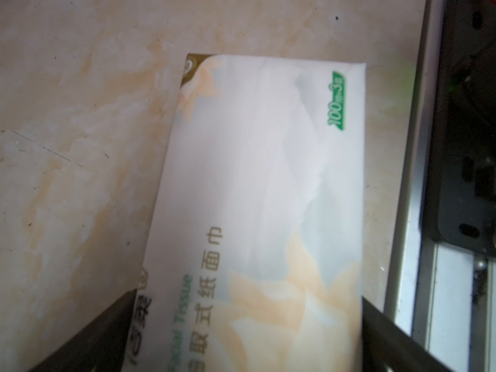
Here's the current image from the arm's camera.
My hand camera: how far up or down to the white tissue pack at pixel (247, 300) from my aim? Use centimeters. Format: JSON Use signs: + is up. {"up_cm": 2.3}
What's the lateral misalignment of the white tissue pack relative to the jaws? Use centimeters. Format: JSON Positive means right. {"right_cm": 0.3}
